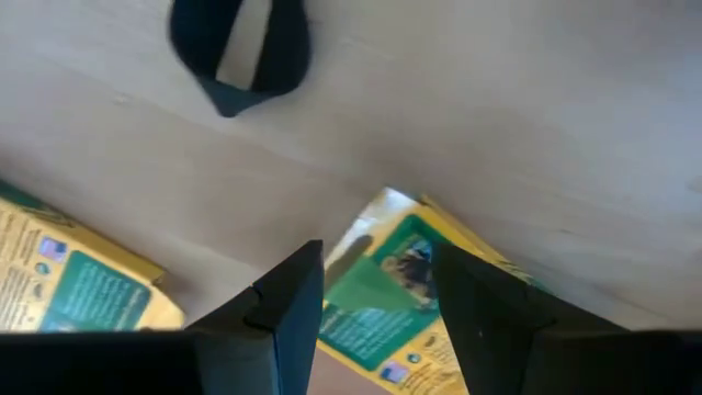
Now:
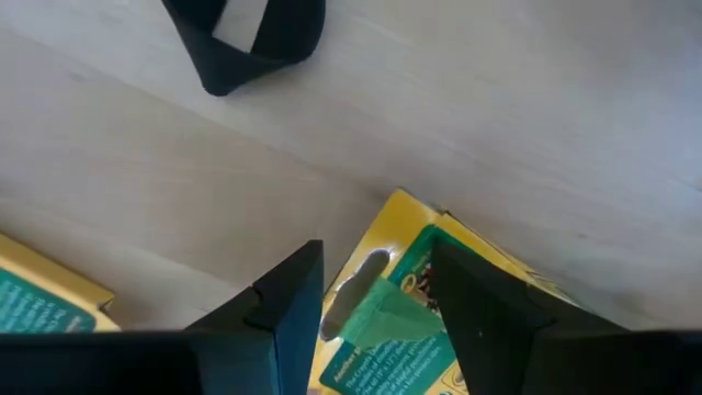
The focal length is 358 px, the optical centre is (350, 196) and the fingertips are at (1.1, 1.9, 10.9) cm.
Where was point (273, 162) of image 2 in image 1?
[279, 166]
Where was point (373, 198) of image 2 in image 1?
[363, 192]
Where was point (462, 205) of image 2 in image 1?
[444, 200]
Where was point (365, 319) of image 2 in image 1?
[348, 288]
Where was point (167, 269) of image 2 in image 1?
[200, 253]
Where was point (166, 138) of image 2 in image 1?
[192, 150]
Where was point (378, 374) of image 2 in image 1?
[357, 332]
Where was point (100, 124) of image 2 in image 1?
[140, 140]
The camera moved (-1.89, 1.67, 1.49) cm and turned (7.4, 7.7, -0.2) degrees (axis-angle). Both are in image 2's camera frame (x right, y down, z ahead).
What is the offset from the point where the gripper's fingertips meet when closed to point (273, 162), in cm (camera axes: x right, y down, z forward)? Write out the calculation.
Match in image 1: (279, 166)
Lens distortion: small
Corrected for the turn = (279, 166) rotated by (-7.4, -7.7, 0.2) degrees = (228, 212)
Disparity in y = 212 - 162 = 50 px
Pixels from centre = 212 - 196 = 16 px
Depth = (focal length × move down - pixels from centre × move ahead) / disparity = (358 × 1.67 - 16 × 1.49) / 50 = (597.86 - 23.84) / 50 = 574.02 / 50 = 11.5 cm
Right of the camera = (x - centre x) × depth / focal length = (273 - 350) × 11.5 / 358 = -2.5 cm
Down from the camera = (y - centre y) × depth / focal length = (162 - 196) × 11.5 / 358 = -1.1 cm
Offset = (right, down, depth) - fingertips = (-2.5, -1.1, 11.5) - (1.1, 1.9, 10.9) = (-3.6, -3.0, 0.6) cm
Is that point where the fingertips would close? no
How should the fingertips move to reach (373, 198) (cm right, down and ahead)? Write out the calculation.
Match in image 1: (363, 192)
Lens distortion: small
Corrected for the turn = (363, 192) rotated by (-7.4, -7.7, 0.2) degrees = (315, 239)
Disparity in x = 315 - 373 = -58 px
Pixels from centre = 315 - 350 = -35 px
Depth = (focal length × move right - pixels from centre × move ahead) / disparity = (358 × (-1.89) - (-35) × 1.49) / (-58) = (-676.62 - (-52.15)) / (-58) = -624.47 / (-58) = 10.8 cm
Right of the camera = (x - centre x) × depth / focal length = (373 - 350) × 10.8 / 358 = 0.7 cm
Down from the camera = (y - centre y) × depth / focal length = (198 - 196) × 10.8 / 358 = 0.1 cm
Offset = (right, down, depth) - fingertips = (0.7, 0.1, 10.8) - (1.1, 1.9, 10.9) = (-0.4, -1.8, -0.1) cm
Is that point where the fingertips would close? maybe
